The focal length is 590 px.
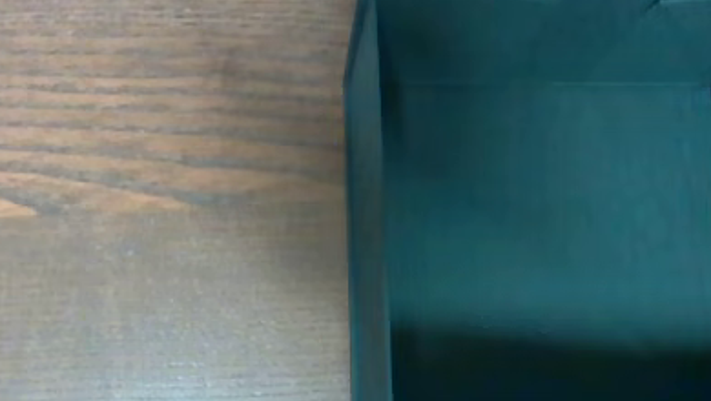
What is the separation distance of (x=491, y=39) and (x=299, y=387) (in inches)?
7.15

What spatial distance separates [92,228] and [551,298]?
0.742ft

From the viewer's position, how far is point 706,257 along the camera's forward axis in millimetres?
305

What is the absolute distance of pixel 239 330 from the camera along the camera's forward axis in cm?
27.4

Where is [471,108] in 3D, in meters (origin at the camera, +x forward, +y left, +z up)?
(0.313, -0.059, 0.047)

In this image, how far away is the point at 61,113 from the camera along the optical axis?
0.961 feet

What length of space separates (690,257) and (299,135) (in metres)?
0.21

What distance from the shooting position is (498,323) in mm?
287

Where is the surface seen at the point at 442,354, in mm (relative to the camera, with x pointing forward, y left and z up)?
(280, -41, -74)

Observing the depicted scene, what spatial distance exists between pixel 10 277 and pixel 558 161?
277 mm

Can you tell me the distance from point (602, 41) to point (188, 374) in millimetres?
245

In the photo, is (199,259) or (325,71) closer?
(199,259)

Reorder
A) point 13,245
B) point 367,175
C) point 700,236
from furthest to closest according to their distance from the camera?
point 700,236
point 13,245
point 367,175

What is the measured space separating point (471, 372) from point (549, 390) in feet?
0.13

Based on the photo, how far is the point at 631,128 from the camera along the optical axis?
0.32 meters

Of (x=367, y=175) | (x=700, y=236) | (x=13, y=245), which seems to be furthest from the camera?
(x=700, y=236)

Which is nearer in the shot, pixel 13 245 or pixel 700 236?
pixel 13 245

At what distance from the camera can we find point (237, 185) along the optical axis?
292 mm

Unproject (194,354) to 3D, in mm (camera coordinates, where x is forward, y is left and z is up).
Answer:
(269, 76, -72)

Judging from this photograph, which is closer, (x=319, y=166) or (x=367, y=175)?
(x=367, y=175)

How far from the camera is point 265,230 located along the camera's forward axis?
0.29 meters

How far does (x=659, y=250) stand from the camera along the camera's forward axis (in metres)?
0.30

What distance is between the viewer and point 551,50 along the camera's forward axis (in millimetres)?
286
